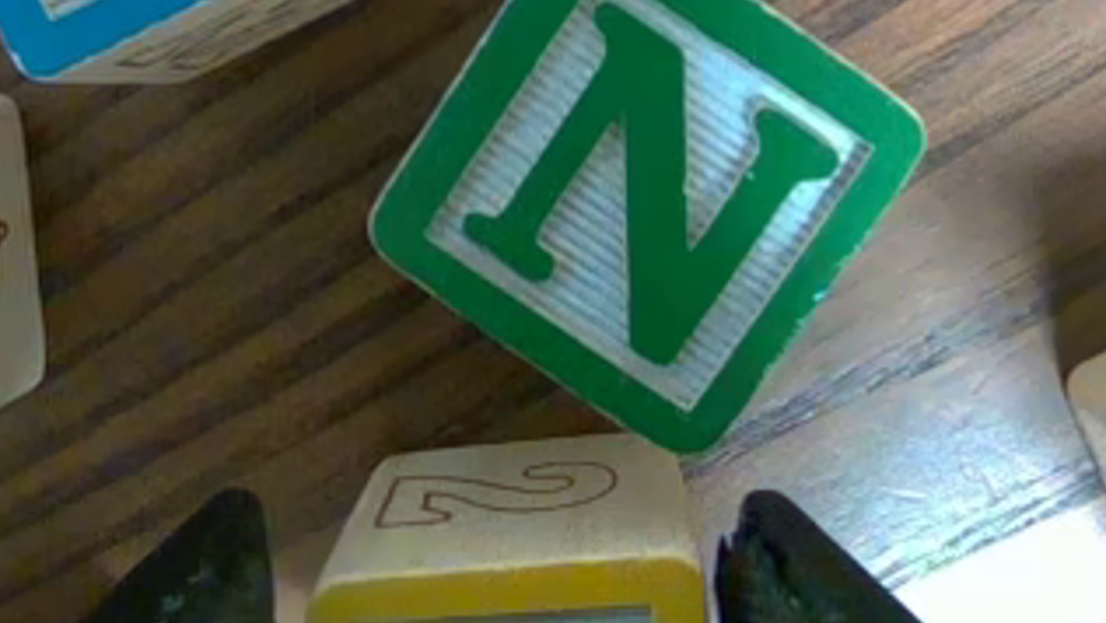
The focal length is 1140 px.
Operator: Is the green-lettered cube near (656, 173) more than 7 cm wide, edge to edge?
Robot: No.
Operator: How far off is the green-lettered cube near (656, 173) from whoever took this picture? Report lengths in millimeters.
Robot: Maybe 79 mm.
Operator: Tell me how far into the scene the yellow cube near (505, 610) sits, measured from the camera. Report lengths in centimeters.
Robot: The depth is 8.0 cm.
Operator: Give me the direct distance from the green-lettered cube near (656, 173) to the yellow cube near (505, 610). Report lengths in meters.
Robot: 0.032 m or so.
